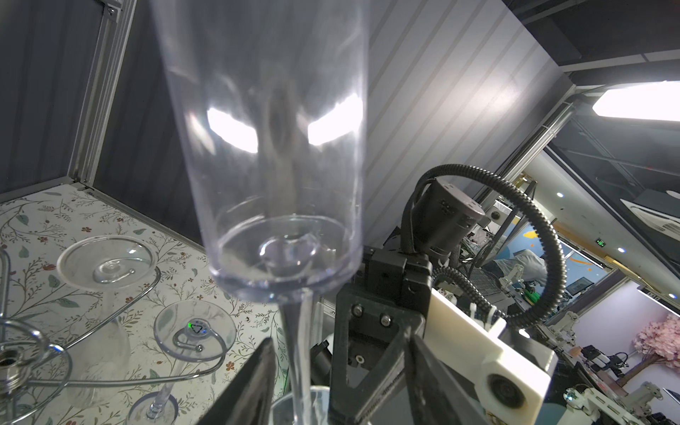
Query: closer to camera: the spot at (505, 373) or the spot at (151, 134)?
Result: Between the spot at (151, 134) and the spot at (505, 373), the nearer to the camera turns out to be the spot at (505, 373).
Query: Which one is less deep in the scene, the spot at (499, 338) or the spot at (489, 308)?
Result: Looking at the spot at (499, 338) and the spot at (489, 308), what sits nearer the lens is the spot at (499, 338).
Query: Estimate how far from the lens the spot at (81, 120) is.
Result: Along the camera's viewing axis, the spot at (81, 120) is 24.2 inches out.
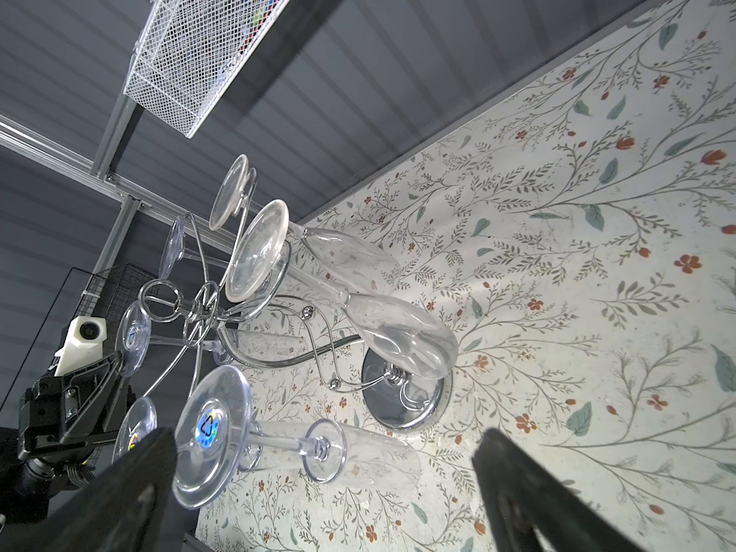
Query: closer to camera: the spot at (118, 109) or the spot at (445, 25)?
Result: Between the spot at (445, 25) and the spot at (118, 109), the nearer to the camera turns out to be the spot at (445, 25).
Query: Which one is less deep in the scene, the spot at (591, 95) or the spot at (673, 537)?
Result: Looking at the spot at (591, 95) and the spot at (673, 537), what sits nearer the lens is the spot at (673, 537).
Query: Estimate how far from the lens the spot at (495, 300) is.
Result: Along the camera's viewing axis, the spot at (495, 300) is 17.1 inches out.
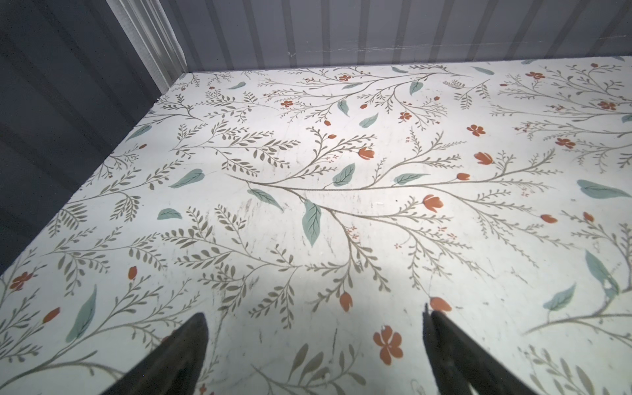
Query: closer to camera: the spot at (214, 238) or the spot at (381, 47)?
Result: Between the spot at (381, 47) and the spot at (214, 238), the nearer to the camera turns out to be the spot at (214, 238).
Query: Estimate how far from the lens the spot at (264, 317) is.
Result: Along the camera's viewing axis, the spot at (264, 317) is 5.5 inches out.
